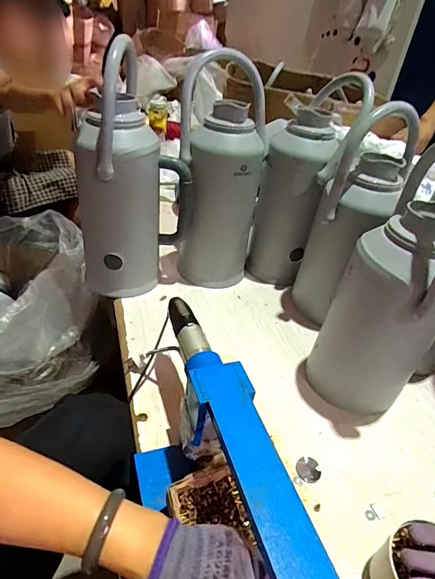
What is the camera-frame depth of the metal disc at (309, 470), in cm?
55.5
